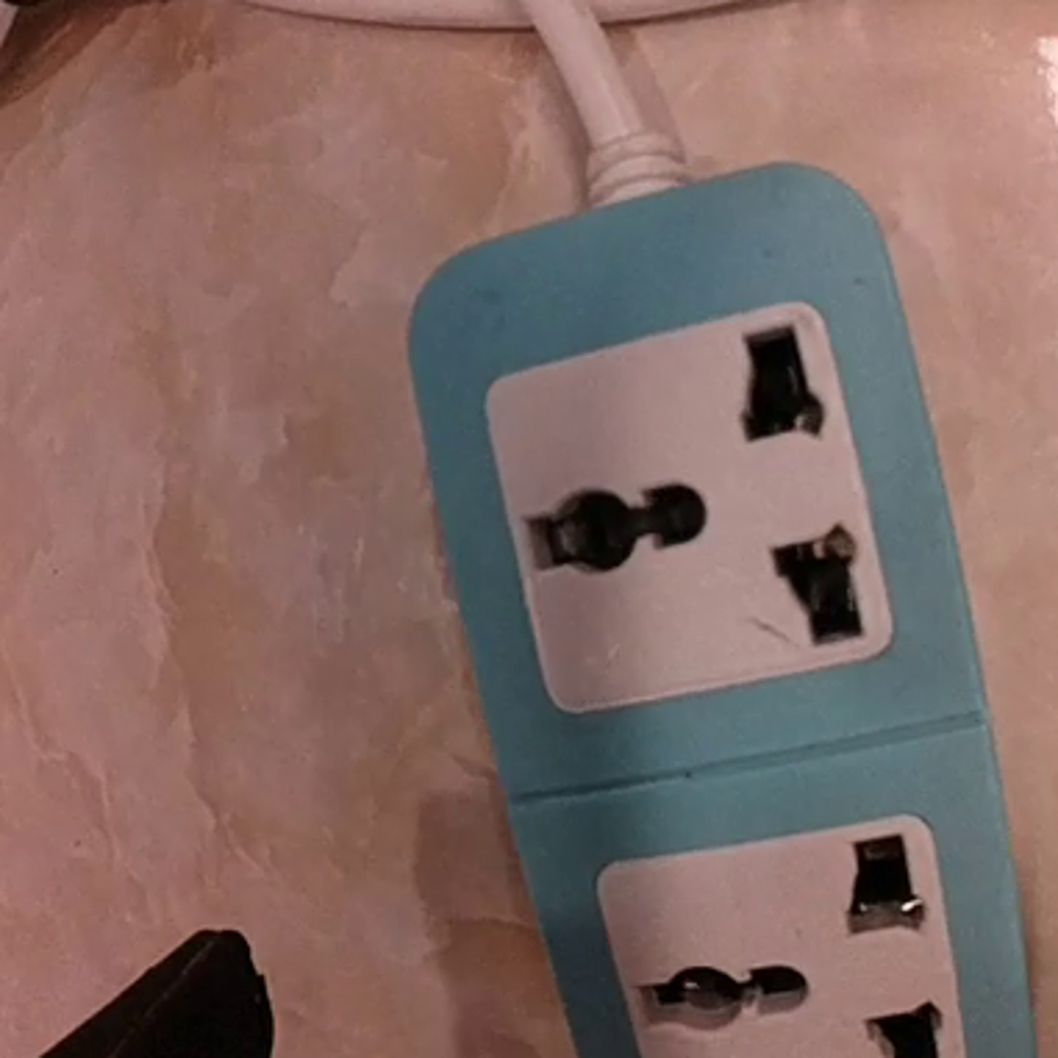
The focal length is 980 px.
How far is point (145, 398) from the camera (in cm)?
13.8
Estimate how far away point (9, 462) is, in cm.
14.4
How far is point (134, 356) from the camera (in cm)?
13.8
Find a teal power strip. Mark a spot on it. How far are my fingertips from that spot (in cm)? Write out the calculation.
Where the fingertips would meet: pixel (667, 987), depth ~ 9.4 cm
Teal power strip: pixel (709, 667), depth ~ 9.1 cm
Forward = object depth - fingertip depth = 9.1 - 9.4 = -0.3 cm
Right of the fingertips ~ 0.4 cm
Down from the fingertips ~ -3.5 cm
Total distance = sqrt(forward**2 + right**2 + down**2) = sqrt((-0.3)**2 + 0.4**2 + (-3.5)**2) = 3.5 cm
